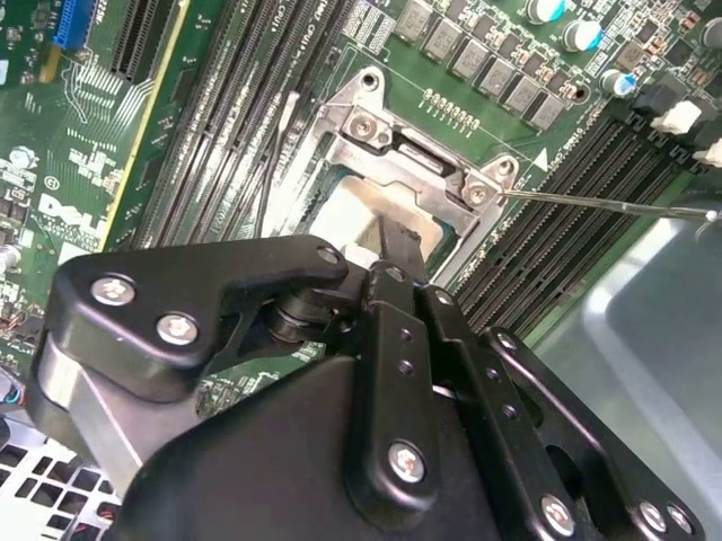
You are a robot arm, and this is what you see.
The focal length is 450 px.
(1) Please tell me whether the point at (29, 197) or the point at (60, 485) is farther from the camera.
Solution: The point at (60, 485).
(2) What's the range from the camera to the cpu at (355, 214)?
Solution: About 16.2 cm.
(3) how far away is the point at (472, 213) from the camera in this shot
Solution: About 16.2 cm.
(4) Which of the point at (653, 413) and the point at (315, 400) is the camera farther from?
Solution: The point at (653, 413).
